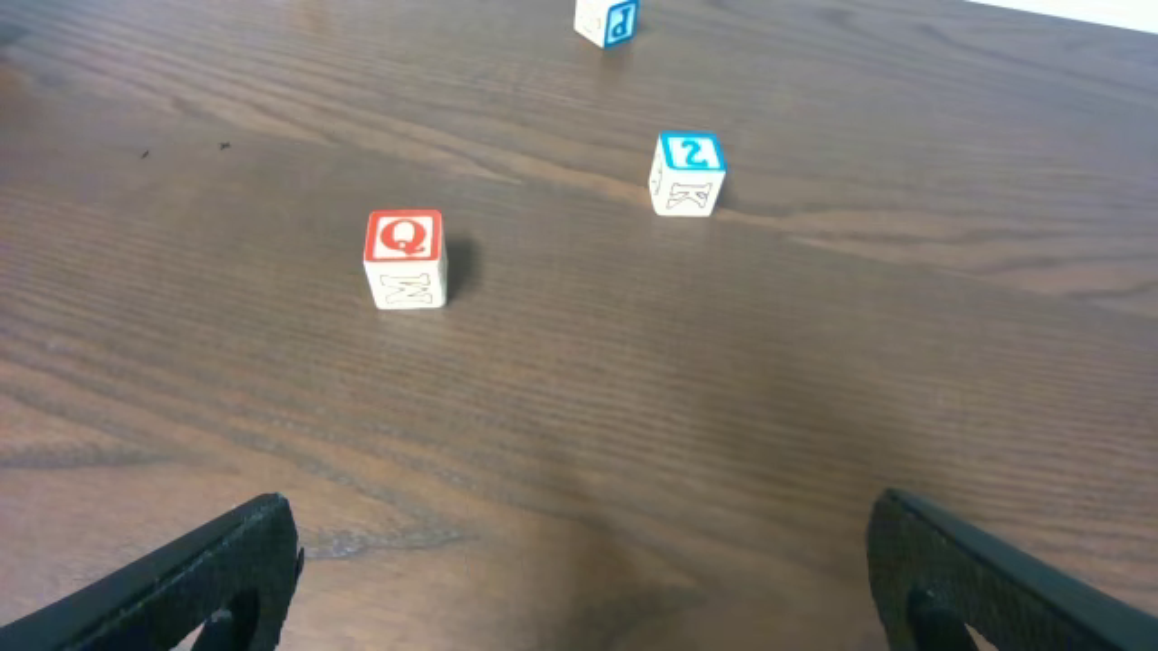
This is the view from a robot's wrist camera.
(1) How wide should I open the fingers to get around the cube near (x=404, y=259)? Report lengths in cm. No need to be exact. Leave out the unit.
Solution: 3
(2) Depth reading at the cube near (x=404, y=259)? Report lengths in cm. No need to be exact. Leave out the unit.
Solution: 23
